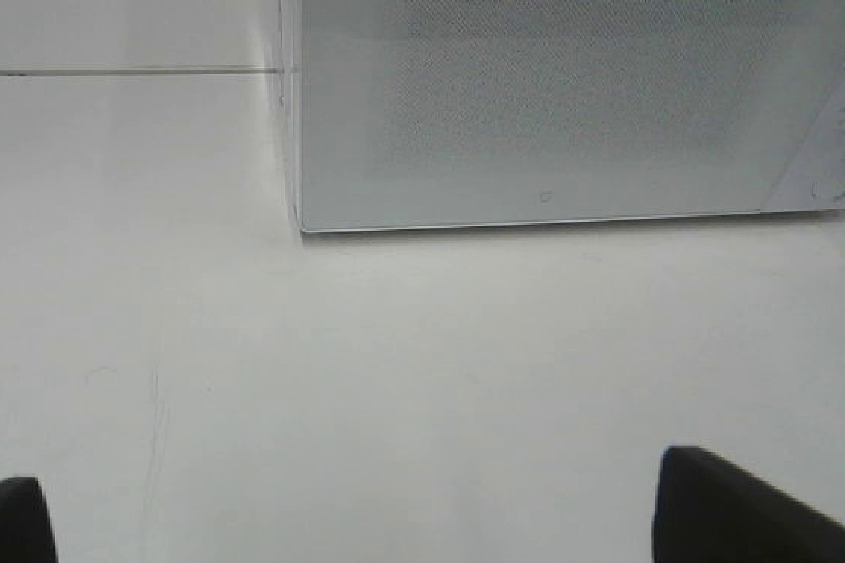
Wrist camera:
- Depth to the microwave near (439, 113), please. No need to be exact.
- 461 mm.
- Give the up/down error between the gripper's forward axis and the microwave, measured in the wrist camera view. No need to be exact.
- Up 34 mm.
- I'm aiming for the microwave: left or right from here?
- Right.
